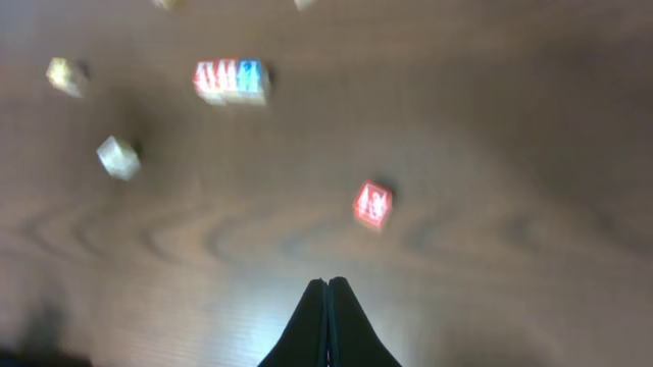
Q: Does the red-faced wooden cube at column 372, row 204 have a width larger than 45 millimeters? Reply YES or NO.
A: NO
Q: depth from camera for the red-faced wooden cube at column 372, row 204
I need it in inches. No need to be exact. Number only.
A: 13
